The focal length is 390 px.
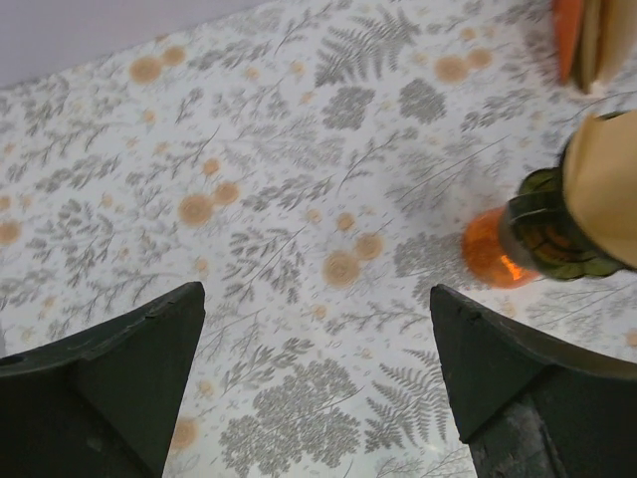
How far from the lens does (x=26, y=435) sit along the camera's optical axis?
0.201 feet

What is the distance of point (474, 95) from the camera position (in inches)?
18.71

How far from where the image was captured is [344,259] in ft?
1.430

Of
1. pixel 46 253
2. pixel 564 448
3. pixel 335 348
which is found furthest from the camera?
pixel 46 253

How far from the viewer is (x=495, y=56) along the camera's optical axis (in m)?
0.486

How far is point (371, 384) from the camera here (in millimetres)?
408

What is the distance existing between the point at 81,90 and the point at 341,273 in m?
0.403

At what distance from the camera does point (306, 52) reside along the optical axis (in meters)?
0.492

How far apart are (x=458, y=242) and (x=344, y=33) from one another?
0.994 feet

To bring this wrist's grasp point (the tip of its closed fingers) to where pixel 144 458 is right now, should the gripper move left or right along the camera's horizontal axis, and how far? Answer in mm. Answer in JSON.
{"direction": "left", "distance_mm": 44}

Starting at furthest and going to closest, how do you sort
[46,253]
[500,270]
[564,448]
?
[46,253]
[500,270]
[564,448]

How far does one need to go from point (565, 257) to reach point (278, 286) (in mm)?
274

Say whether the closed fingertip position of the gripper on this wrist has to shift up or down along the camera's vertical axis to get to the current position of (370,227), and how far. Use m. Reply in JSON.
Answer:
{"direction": "up", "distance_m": 0.037}

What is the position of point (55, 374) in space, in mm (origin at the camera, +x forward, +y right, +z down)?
(67, -46, 23)

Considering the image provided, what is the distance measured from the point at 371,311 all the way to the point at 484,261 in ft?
0.422

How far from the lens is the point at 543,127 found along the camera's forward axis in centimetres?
46.5

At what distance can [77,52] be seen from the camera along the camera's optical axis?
1.575ft

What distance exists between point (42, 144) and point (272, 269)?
32.8 centimetres

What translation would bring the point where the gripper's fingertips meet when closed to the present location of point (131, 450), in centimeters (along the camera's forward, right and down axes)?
(-5.6, -4.4, 3.1)

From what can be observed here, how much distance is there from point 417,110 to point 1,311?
0.536 meters

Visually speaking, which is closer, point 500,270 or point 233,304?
point 500,270

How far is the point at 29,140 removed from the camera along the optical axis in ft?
1.558

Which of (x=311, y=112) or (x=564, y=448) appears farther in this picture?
(x=311, y=112)

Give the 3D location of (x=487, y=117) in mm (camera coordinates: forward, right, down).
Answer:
(469, 203, -153)

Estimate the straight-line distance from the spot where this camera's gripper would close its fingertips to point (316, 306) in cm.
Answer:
28.1

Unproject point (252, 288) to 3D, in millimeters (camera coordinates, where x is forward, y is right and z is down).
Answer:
(431, -75, 51)

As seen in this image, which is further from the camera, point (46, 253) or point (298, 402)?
point (46, 253)
